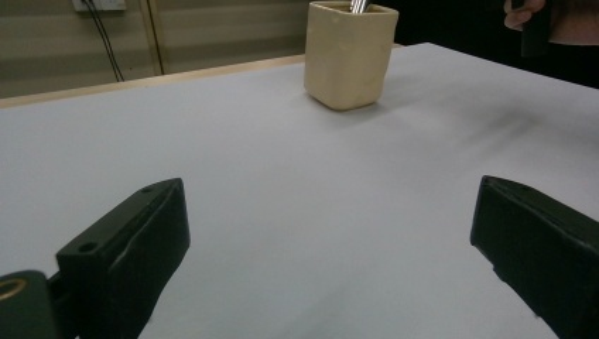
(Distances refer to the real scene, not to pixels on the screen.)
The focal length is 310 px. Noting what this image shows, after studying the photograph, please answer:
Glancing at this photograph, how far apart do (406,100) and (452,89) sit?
0.10m

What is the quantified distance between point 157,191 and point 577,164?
0.39 m

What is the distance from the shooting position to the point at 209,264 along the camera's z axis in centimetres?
18.8

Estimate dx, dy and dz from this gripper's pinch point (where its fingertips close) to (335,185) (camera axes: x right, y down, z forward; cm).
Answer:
(2.0, 0.6, 14.4)

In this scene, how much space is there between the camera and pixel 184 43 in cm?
143.3

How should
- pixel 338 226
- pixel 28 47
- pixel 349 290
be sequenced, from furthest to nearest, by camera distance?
pixel 28 47
pixel 338 226
pixel 349 290

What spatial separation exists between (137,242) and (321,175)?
8.19 inches

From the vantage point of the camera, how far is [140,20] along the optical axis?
4.163ft

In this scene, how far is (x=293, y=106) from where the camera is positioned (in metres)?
0.38

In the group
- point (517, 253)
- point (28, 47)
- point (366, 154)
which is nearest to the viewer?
point (517, 253)

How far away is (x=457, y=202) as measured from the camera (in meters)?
0.25

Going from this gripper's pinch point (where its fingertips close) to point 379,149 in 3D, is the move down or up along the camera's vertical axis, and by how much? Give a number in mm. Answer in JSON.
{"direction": "up", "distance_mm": 28}

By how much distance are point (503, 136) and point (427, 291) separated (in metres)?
0.25

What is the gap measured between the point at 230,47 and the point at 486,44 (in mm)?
1186

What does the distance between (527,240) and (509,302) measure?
0.461ft

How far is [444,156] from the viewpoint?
304mm

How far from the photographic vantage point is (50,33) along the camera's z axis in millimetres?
1107

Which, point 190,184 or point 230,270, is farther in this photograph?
point 190,184

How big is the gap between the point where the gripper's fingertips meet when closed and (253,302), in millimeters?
94

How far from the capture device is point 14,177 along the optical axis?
24.3 centimetres

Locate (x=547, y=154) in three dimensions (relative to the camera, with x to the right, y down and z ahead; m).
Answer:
(0.260, -0.016, 0.319)

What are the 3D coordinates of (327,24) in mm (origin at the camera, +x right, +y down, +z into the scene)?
(28, -153, 321)

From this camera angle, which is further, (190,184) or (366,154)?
(366,154)

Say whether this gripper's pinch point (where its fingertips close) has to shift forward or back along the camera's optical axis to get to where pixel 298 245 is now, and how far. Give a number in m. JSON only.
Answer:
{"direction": "forward", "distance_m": 0.091}

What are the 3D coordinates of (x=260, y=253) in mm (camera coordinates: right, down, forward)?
(-25, 54, 197)

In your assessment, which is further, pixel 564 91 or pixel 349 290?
pixel 564 91

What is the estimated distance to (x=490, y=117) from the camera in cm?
38.4
